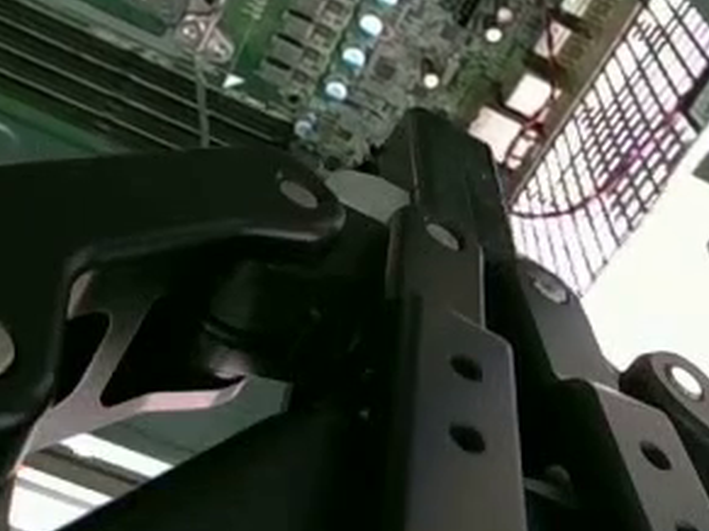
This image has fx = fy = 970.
Of the spot at pixel (332, 295) and the spot at pixel (598, 105), the one nearer the lens is the spot at pixel (332, 295).
Of the spot at pixel (622, 471) and the spot at pixel (607, 327), the more remote from the camera is the spot at pixel (607, 327).
The distance separating the spot at pixel (607, 327) and the spot at pixel (622, 471) is roughly 150 millimeters.
The distance of the spot at pixel (332, 295) from the spot at pixel (98, 330) is about 27 millimeters.
